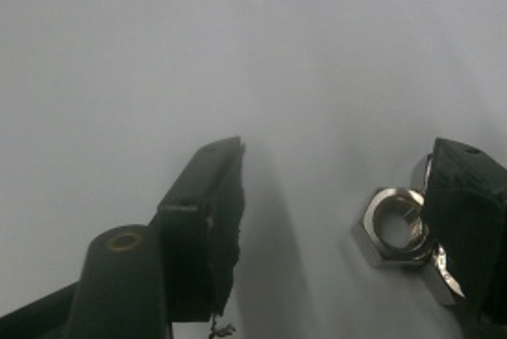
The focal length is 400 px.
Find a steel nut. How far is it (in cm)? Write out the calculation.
Pixel: (393, 212)
Opposite edges: (393, 189), (393, 265)
Size in pixels = 265 - 189 = 76 px
Actual size ~ 2.2 cm
Distance from the camera = focal length * actual size / size in pixels = 400 * 2.2 / 76 = 11.6 cm
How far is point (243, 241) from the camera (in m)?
0.12
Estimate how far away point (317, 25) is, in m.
0.15
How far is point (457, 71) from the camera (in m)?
0.14
